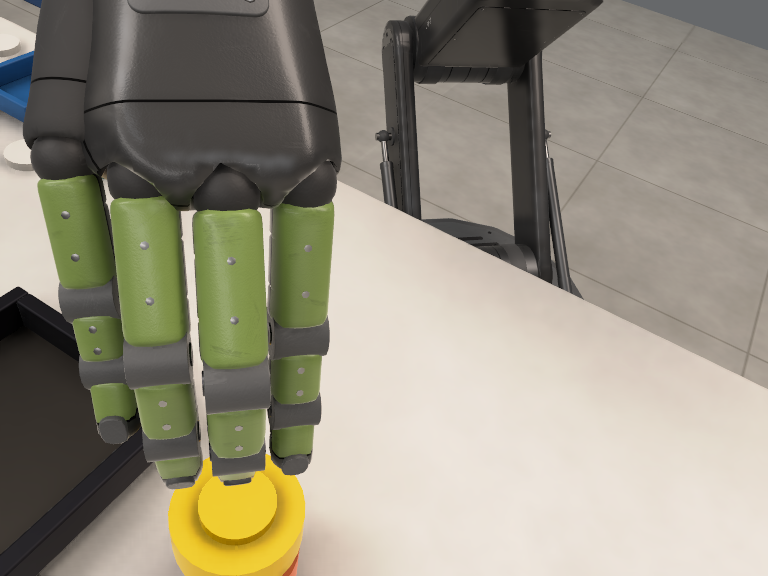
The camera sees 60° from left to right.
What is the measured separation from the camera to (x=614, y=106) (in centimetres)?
257.0

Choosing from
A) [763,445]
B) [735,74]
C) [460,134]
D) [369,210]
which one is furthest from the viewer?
[735,74]

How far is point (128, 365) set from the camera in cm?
16.5

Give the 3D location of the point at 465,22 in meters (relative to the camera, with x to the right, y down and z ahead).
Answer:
(0.124, -0.405, 1.024)

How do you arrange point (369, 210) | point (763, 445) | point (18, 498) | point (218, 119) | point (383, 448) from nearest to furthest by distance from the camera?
point (218, 119) → point (18, 498) → point (383, 448) → point (763, 445) → point (369, 210)

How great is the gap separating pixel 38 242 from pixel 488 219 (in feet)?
4.932

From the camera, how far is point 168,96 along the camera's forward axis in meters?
0.159

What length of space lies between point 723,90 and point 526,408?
2.805m

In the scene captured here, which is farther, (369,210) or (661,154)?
(661,154)

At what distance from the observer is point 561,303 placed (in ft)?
2.004

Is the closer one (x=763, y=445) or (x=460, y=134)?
(x=763, y=445)

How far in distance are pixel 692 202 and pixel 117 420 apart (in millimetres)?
2270

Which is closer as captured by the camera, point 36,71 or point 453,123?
point 36,71

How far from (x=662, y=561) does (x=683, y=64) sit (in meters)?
2.992

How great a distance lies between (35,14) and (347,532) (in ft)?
8.622

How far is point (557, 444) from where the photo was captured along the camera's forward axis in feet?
1.638

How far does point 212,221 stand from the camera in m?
0.163

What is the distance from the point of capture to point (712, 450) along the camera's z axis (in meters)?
0.516

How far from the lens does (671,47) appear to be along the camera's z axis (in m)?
3.077

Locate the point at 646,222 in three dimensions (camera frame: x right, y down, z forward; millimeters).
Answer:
(800, -200, 2045)

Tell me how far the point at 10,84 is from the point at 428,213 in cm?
130.6

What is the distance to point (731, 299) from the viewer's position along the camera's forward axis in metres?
1.839

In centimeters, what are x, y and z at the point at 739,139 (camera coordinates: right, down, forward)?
(133.5, -55.8, 252.2)
